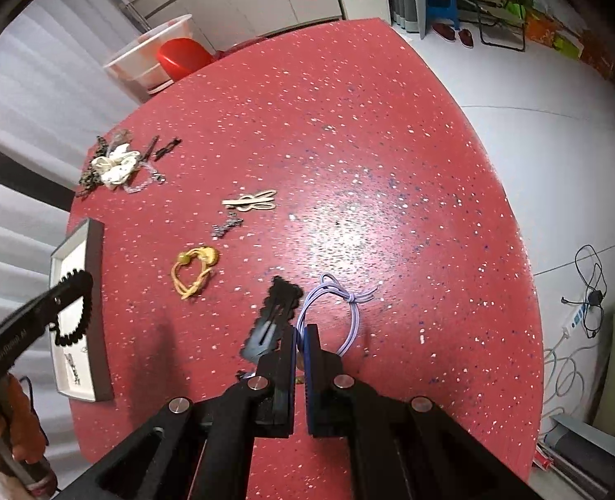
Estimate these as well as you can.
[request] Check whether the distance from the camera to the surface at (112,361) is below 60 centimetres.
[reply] yep
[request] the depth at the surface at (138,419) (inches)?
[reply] 8.6 inches or so.
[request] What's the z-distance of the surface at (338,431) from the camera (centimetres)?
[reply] I'd estimate 5.9 centimetres.
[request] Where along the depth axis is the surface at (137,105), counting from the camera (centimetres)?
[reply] It's 83.6 centimetres away.
